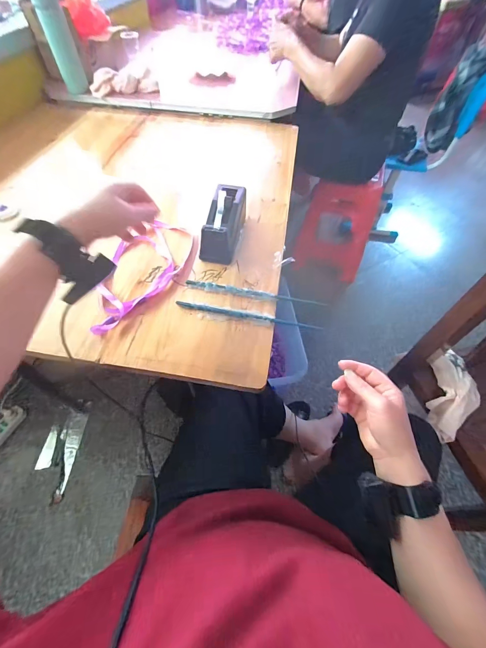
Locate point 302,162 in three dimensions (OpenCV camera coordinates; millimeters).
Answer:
(246, -664, 1167)

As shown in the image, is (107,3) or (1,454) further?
(107,3)

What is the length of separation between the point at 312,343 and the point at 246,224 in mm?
827

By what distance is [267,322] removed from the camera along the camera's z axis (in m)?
0.441

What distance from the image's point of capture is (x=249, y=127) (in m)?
0.837

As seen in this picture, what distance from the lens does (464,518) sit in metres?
0.929

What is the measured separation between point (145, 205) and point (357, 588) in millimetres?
471

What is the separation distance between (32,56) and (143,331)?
3.515 feet

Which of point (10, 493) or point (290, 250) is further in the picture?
point (290, 250)

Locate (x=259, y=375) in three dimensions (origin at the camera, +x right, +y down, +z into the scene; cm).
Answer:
(2.3, 7.1, 39.2)

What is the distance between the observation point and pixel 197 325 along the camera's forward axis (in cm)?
43.4

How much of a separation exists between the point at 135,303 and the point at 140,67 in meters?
0.922

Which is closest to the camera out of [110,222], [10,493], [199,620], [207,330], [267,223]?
[199,620]

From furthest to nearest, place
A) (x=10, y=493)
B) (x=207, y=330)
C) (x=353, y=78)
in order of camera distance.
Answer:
(x=10, y=493), (x=353, y=78), (x=207, y=330)

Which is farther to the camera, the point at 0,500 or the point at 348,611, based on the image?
the point at 0,500

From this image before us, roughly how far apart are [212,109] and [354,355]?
1.063m

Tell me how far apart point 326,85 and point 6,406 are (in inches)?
58.29

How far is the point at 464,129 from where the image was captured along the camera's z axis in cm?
124.4

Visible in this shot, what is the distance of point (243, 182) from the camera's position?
0.684 metres

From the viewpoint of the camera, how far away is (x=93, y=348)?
410 mm

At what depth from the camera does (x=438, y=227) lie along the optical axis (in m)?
1.727

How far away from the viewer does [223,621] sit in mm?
187

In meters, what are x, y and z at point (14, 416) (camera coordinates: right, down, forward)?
(-0.816, 0.332, 1.014)
